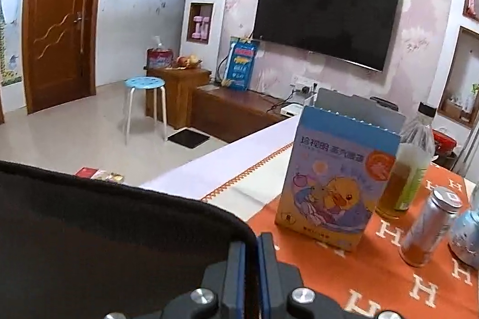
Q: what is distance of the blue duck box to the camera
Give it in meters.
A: 0.326 m
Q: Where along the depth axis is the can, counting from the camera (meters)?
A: 0.312 m
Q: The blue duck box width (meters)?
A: 0.121 m
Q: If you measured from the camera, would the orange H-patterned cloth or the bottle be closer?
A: the orange H-patterned cloth
